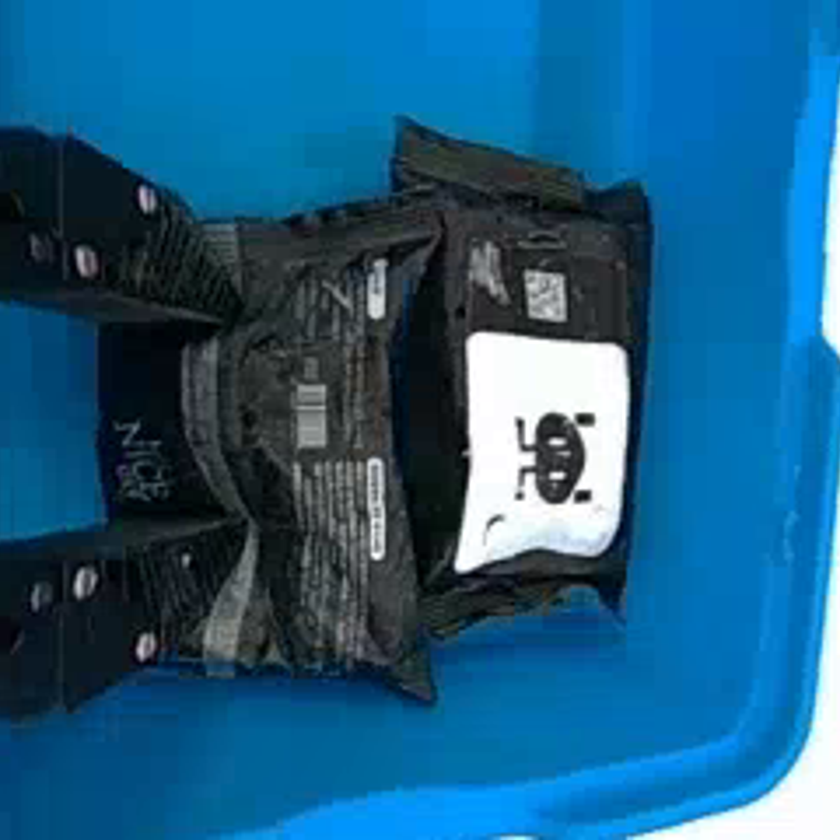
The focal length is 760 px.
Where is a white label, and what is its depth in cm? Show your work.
Pixel: (547, 386)
Endpoints: (539, 548), (550, 342)
Size in the image = √((550 - 539)² + (548 - 342)²) = 206 px
Physical size ≈ 5.7 cm
Distance = focal length · physical size / size in the image = 760 · 5.7 / 206 = 21.0 cm
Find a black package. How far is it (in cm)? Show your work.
Pixel: (526, 341)
Endpoints: (520, 159), (533, 607)
Size in the image = √((533 - 520)² + (607 - 159)²) = 448 px
Physical size ≈ 12.7 cm
Distance = focal length · physical size / size in the image = 760 · 12.7 / 448 = 21.5 cm
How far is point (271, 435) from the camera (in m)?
0.174
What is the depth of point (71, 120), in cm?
18.2
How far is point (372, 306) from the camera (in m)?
0.182
